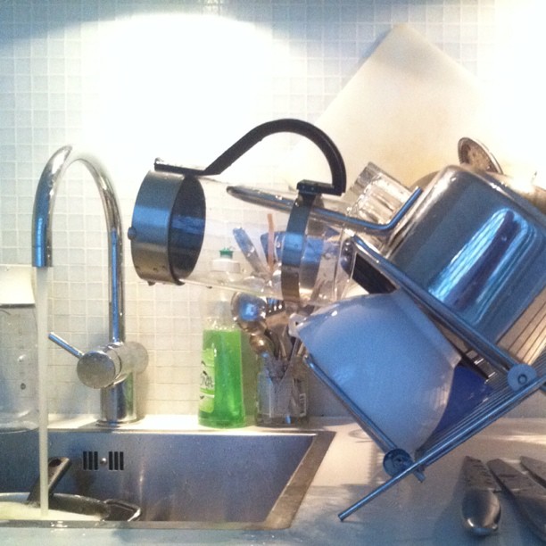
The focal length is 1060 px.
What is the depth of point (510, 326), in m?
0.983
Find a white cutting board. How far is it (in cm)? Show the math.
Pixel: (405, 116)
Endpoints: (291, 153), (491, 96)
Apparent size = √((491 - 291)² + (153 - 96)²) = 208 px
Real size ≈ 28.1 cm
Distance = focal length · real size / apparent size = 1060 · 28.1 / 208 = 143.2 cm
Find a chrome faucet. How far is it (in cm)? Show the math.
Pixel: (115, 354)
Endpoints: (62, 148), (126, 421)
Apparent size = √((126 - 62)² + (421 - 148)²) = 280 px
Real size ≈ 35.7 cm
Distance = focal length · real size / apparent size = 1060 · 35.7 / 280 = 135.2 cm
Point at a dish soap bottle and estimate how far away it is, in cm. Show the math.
Pixel: (220, 354)
Endpoints: (220, 427), (224, 249)
Apparent size = √((224 - 220)² + (427 - 249)²) = 178 px
Real size ≈ 23.3 cm
Distance = focal length · real size / apparent size = 1060 · 23.3 / 178 = 138.8 cm
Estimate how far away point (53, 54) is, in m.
1.476
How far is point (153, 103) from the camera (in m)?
1.464
